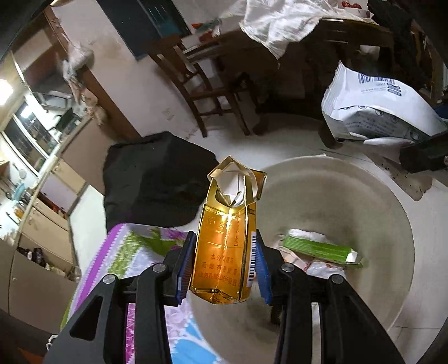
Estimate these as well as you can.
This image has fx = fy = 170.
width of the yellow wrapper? 0.037 m
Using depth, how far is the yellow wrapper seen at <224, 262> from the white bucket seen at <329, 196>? 0.184 m
